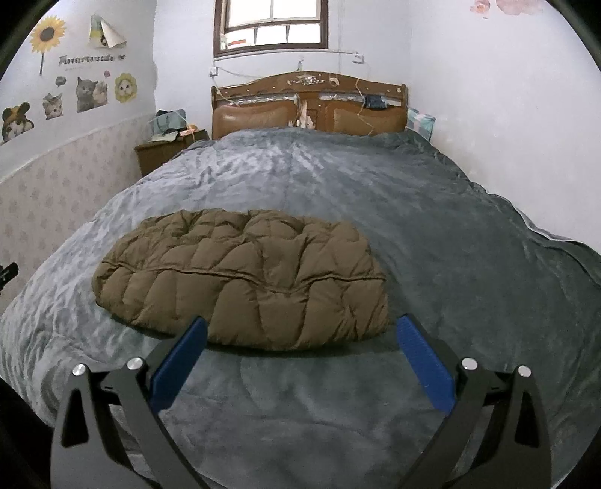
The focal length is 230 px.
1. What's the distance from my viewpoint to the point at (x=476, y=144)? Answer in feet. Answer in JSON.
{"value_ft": 2.9}
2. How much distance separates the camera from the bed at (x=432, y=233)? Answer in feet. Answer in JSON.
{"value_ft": 1.9}
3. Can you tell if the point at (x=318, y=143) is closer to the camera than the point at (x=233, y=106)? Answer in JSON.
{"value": true}
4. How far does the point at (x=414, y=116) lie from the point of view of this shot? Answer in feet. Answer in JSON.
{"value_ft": 4.8}
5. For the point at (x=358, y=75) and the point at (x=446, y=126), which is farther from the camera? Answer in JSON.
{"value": "point at (x=358, y=75)"}
